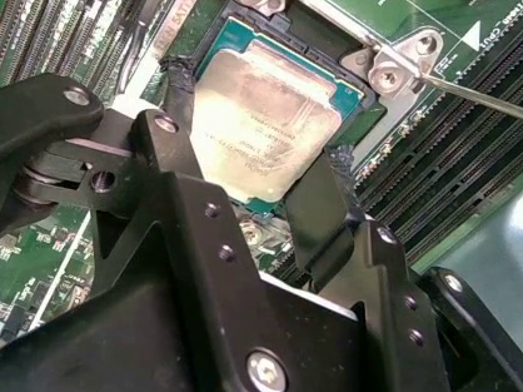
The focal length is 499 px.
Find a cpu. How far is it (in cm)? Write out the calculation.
Location: (272, 108)
Opposite edges: (195, 84), (316, 154)
Size in pixels = sqrt((316 - 195)^2 + (154 - 84)^2) = 140 px
True size: about 4.3 cm
Distance = focal length * true size / size in pixels = 499 * 4.3 / 140 = 15.3 cm
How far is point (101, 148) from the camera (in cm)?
10.3
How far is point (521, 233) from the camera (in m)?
0.161
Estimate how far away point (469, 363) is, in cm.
10.0
